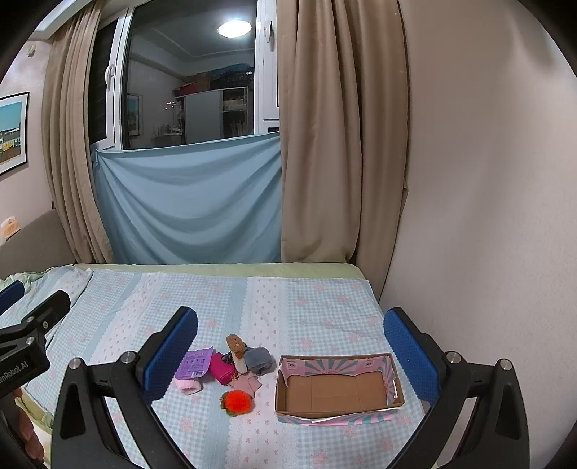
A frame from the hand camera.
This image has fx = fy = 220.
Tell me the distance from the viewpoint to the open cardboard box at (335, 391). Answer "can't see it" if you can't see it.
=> Roughly 517 mm.
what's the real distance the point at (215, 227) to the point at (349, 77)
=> Roughly 1023 mm.
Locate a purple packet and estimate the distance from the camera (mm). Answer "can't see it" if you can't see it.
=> (195, 363), 567 mm
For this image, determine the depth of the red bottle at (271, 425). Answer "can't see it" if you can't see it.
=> can't see it
